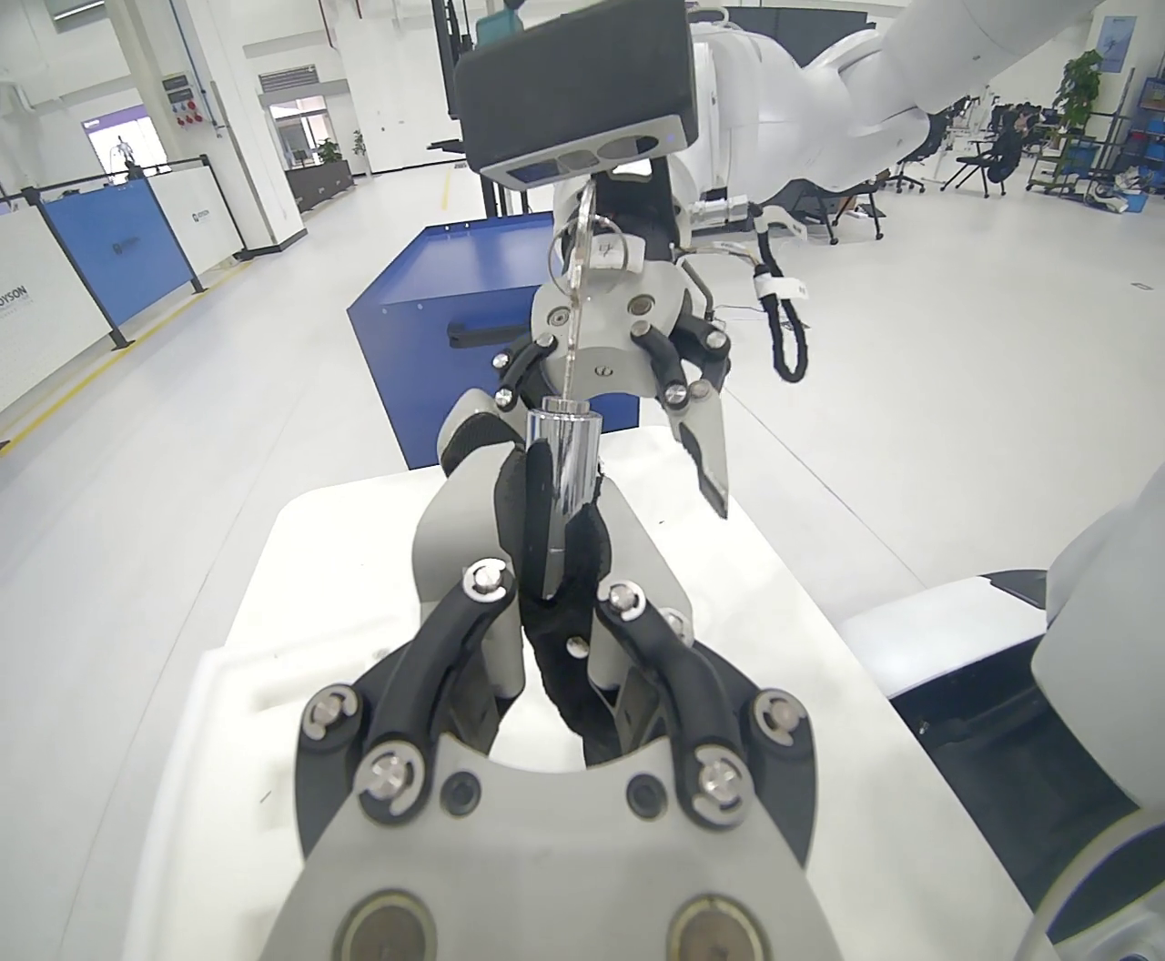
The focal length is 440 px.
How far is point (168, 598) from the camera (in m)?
1.281
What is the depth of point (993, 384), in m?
1.773
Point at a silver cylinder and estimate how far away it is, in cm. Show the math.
Pixel: (564, 425)
Edge pixels: (551, 596), (566, 399)
Apparent size = sqrt((566 - 551)**2 + (596 - 399)**2) = 198 px
Real size ~ 5.5 cm
Depth = focal length * real size / apparent size = 440 * 5.5 / 198 = 12.2 cm
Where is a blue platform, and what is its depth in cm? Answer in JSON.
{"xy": [459, 291], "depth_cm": 61.6}
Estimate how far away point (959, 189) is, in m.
4.771
